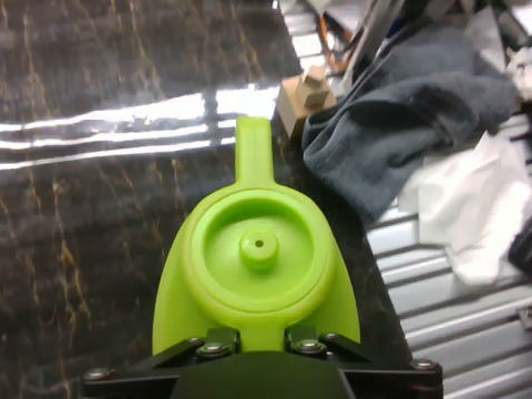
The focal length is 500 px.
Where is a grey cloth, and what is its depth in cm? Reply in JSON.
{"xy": [430, 95], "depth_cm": 64.8}
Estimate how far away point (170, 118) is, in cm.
68.8
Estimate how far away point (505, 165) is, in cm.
72.4
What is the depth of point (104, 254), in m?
0.60
